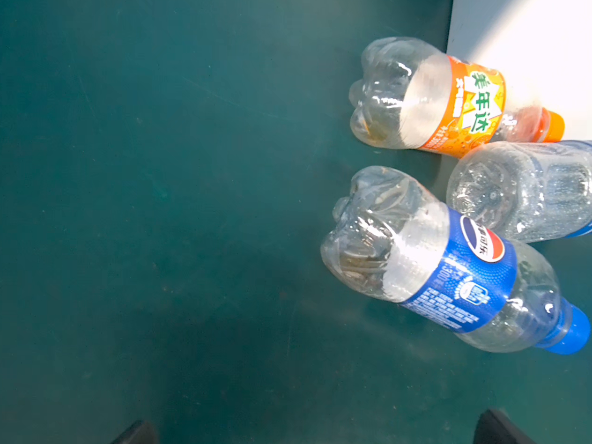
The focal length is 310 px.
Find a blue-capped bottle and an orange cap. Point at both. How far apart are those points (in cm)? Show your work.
Blue-capped bottle: at (409, 251), depth ≈ 14.3 cm
Orange cap: at (556, 126), depth ≈ 22.1 cm
Difference across the image ≈ 15.1 cm
Depth difference = 22.1 - 14.3 = 7.8 cm
Distance = √(difference across the image² + depth difference²) = √(15.1² + 7.8²) = 17.0 cm
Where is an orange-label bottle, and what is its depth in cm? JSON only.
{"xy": [471, 119], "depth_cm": 19.1}
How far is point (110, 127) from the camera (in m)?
0.18
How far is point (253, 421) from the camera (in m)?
0.15
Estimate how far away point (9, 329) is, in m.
0.14
